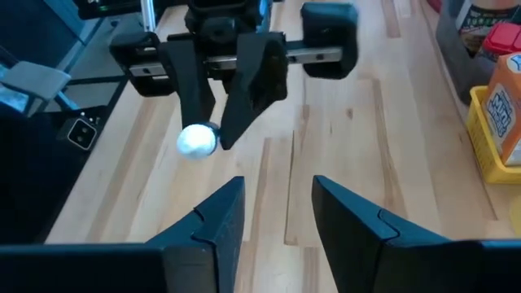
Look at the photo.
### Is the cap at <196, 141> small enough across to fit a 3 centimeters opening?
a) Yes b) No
a)

